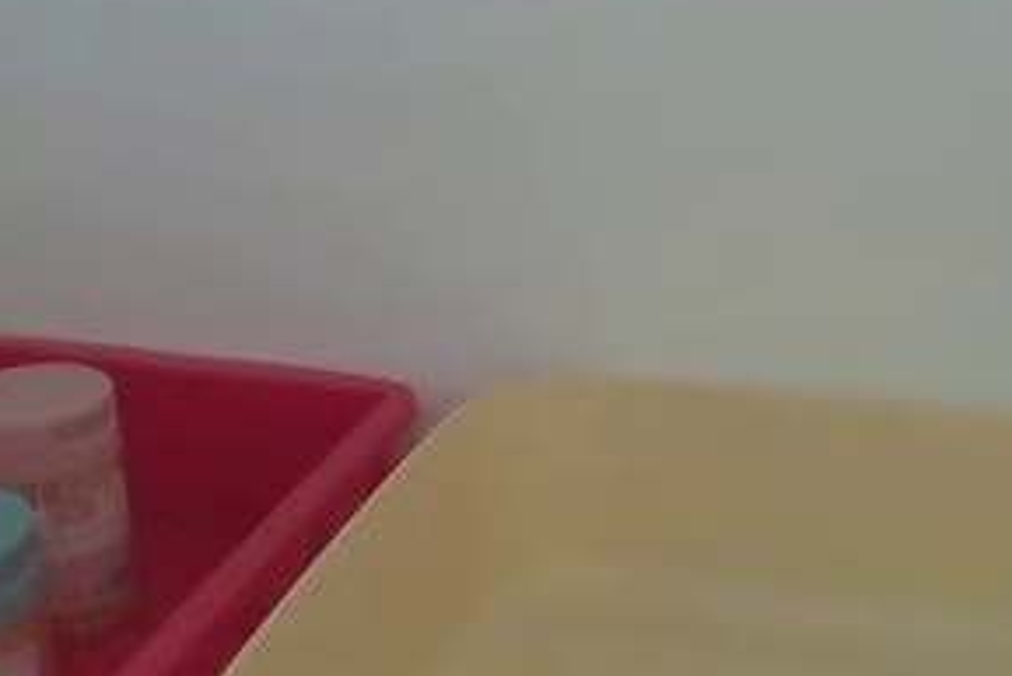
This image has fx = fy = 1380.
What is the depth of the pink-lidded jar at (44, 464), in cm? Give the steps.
Real size ≈ 8.7 cm
Edge pixels: (25, 365), (78, 629)
Apparent size = √((78 - 25)² + (629 - 365)²) = 269 px
Depth = focal length · real size / apparent size = 1380 · 8.7 / 269 = 44.6 cm
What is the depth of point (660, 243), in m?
0.444
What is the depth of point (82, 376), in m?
0.445
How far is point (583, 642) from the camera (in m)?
0.453
